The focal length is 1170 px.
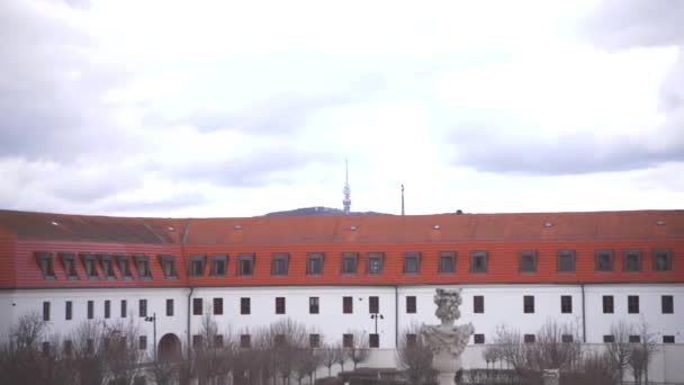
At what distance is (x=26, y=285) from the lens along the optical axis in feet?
242

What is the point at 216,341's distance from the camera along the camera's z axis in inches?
2945

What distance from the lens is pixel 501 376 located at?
69.1m

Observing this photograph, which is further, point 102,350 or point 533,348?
point 533,348

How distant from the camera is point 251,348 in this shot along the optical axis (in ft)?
239

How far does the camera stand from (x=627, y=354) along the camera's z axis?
74312 millimetres

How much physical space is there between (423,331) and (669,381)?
39906 mm

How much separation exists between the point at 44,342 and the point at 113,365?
39.0 feet

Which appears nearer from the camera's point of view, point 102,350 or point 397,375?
point 102,350

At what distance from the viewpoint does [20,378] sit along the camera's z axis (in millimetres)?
48500

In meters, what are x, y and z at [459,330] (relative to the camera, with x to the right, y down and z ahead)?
(4.42, 5.18, 43.94)

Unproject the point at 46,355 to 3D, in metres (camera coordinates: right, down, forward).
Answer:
(-14.28, 7.86, 56.47)

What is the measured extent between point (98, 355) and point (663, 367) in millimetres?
40538

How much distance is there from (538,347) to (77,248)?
31.4 m

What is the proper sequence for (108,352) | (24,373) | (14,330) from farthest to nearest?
1. (14,330)
2. (108,352)
3. (24,373)

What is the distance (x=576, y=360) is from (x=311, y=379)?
1653 centimetres

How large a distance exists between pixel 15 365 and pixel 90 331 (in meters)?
23.1

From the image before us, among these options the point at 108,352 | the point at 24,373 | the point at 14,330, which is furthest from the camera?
the point at 14,330

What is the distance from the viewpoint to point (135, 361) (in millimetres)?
60938

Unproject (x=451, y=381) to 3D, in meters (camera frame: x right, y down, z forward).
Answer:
(4.13, 7.10, 44.03)

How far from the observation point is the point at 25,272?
73938mm

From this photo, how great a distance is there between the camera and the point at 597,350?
78.2 m

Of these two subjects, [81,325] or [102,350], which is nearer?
[102,350]
